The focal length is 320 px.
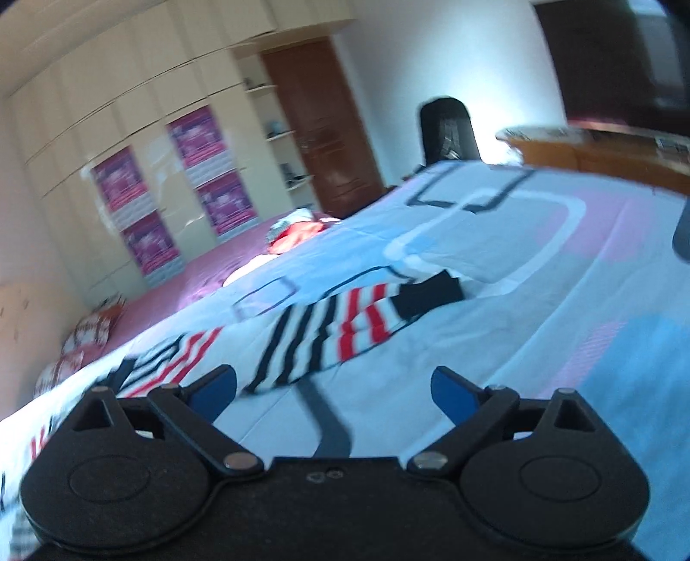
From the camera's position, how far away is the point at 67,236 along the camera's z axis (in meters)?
2.039

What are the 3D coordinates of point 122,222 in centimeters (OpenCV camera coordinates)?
(-184.9, -63.5, 226.6)

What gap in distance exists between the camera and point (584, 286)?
10.42 inches

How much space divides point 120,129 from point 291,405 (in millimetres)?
2862

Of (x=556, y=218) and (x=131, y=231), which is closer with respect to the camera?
(x=556, y=218)

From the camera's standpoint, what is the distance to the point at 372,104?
3190mm

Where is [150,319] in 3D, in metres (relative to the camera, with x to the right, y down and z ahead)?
(-1.058, 0.127, 1.603)

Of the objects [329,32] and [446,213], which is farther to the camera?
[329,32]

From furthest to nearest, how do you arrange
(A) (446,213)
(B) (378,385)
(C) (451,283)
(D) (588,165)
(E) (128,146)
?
(E) (128,146), (D) (588,165), (A) (446,213), (C) (451,283), (B) (378,385)

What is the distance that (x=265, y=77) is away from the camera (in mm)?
2756

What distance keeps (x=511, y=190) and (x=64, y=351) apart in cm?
238.9

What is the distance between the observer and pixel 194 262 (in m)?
2.096

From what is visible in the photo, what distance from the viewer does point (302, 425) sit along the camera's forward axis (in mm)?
279

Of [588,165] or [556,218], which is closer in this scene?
[556,218]

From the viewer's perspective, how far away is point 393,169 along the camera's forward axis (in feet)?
11.738

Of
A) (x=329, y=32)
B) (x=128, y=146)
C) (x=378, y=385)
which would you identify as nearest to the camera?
(x=378, y=385)

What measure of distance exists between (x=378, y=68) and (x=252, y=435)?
3.503m

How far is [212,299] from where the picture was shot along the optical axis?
0.623 m

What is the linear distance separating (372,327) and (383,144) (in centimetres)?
362.7

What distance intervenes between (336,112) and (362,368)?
3659mm

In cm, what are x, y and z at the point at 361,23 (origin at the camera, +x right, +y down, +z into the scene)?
(23.1, -277.9, 240.8)

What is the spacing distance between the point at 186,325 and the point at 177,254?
92.98 inches

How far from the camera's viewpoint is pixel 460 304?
1.100ft
